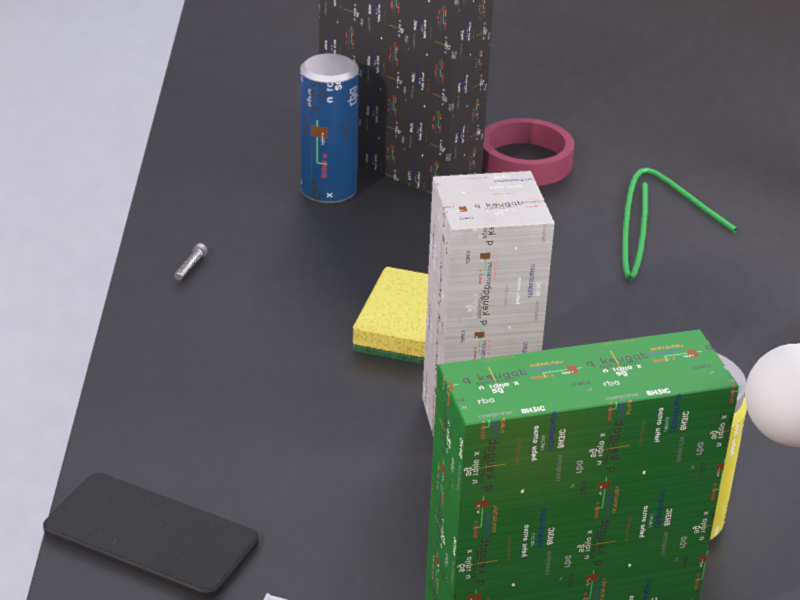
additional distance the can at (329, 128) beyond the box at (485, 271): 34 centimeters
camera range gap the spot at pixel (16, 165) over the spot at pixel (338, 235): 159 centimeters
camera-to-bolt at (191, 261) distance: 139 centimeters
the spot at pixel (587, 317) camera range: 135 centimeters
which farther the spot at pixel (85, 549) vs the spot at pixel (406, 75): the spot at pixel (406, 75)
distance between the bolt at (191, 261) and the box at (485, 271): 37 centimeters
